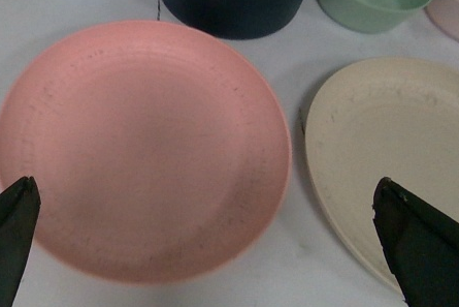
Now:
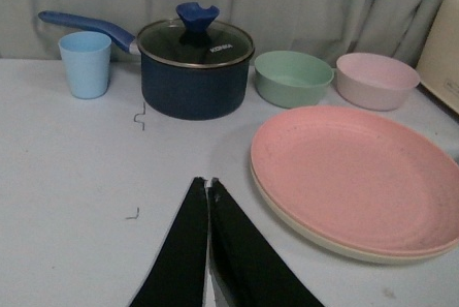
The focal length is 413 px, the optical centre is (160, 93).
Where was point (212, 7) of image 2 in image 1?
out of view
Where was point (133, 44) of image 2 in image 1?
out of view
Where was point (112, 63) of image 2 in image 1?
out of view
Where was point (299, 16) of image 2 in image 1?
out of view
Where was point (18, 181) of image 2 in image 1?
out of view
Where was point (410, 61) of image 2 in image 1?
out of view
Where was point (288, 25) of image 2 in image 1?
out of view
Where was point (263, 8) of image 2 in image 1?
out of view
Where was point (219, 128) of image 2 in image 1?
[259, 57]
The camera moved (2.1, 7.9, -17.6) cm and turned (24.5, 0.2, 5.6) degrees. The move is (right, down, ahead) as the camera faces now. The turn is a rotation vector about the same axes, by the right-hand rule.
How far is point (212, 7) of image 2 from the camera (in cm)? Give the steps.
Match in image 1: out of view, so can't triangulate
Depth ≈ 57.9 cm
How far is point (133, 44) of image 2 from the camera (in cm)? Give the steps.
Match in image 1: out of view, so can't triangulate
Depth ≈ 60.7 cm
